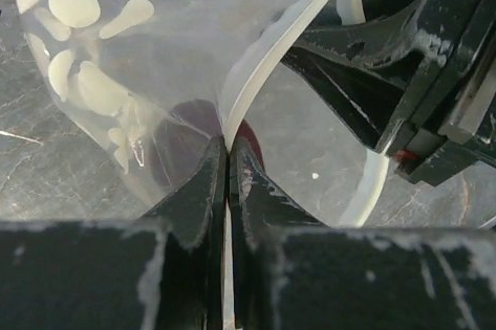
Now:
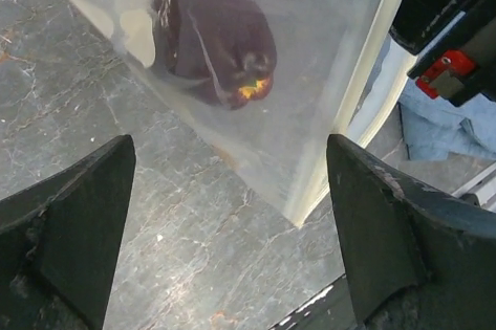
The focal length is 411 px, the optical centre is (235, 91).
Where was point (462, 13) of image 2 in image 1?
moved
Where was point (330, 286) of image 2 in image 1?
hidden
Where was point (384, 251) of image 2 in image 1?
on the gripper
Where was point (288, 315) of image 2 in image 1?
hidden
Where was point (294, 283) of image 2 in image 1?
hidden
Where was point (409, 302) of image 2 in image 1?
on the gripper
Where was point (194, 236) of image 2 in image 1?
hidden
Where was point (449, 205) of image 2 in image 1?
on the gripper
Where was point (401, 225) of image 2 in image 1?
on the gripper
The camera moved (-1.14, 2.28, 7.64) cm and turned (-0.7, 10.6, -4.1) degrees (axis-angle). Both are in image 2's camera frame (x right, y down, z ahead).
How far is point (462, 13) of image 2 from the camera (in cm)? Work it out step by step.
Match in image 1: it moved, so can't triangulate
Estimated depth ~ 10.8 cm
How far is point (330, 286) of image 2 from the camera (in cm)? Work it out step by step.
Match in image 1: hidden, so can't triangulate
Estimated depth ~ 40.8 cm
